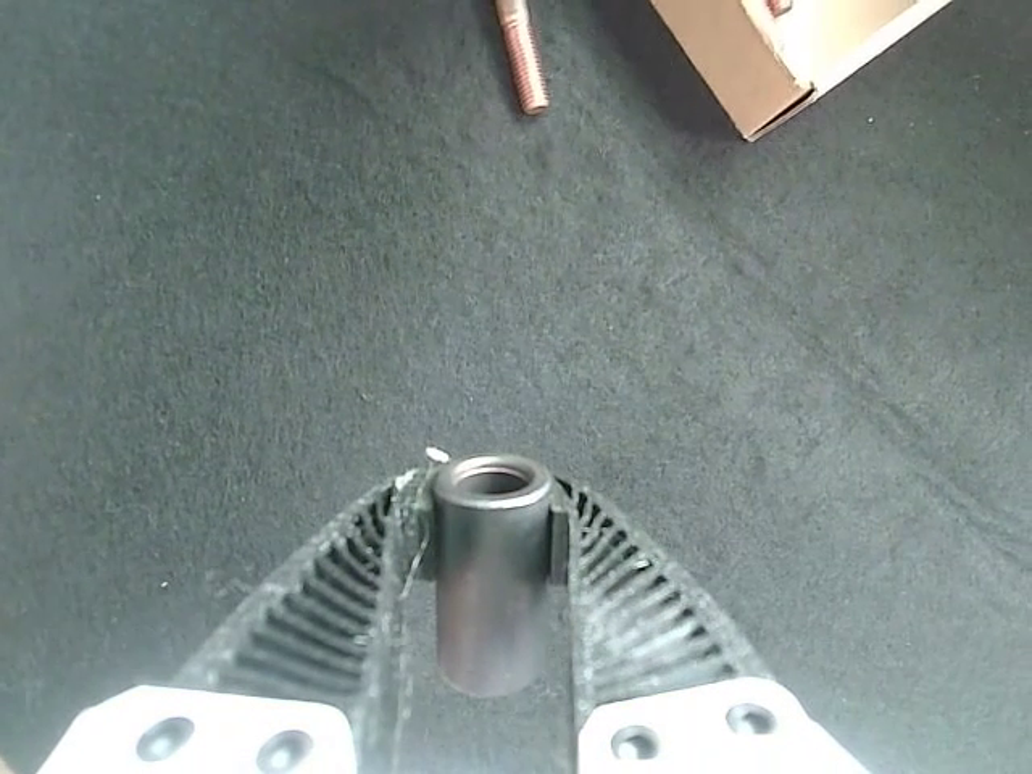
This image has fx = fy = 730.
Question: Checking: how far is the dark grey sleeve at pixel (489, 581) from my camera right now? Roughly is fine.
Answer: Roughly 12 cm.

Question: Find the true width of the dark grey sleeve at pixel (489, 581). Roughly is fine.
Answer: Roughly 2 cm.

